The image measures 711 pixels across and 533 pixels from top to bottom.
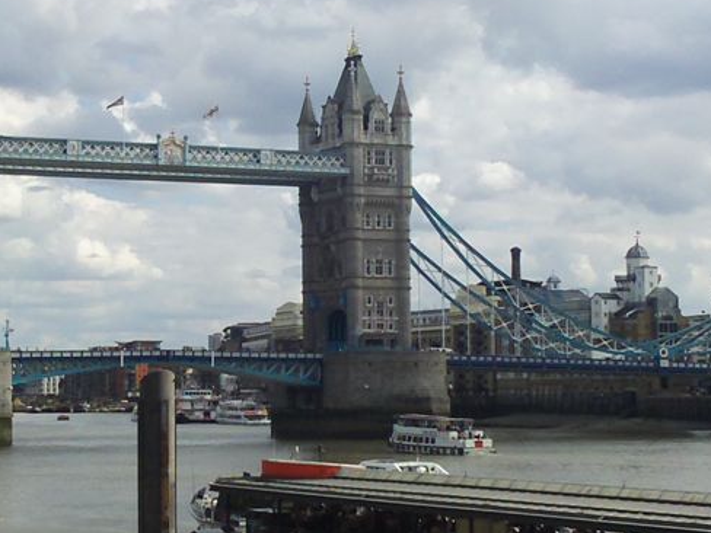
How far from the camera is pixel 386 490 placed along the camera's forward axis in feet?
89.5

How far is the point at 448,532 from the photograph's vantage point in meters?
24.8

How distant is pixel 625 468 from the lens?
63.5 meters

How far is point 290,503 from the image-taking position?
2833 centimetres

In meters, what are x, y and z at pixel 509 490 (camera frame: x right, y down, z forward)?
(2.51, 3.65, 26.60)

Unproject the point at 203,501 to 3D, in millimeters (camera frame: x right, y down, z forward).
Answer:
(-3700, 5735, 39226)

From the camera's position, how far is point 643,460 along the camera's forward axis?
6962 cm

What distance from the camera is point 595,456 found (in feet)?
236

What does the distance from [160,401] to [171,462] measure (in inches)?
45.2

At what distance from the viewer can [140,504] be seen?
98.0ft

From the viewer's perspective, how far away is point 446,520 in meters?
25.2

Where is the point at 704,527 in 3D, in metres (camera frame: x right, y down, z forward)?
(4.23, 3.19, 19.97)

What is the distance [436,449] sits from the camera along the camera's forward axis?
73.9 meters
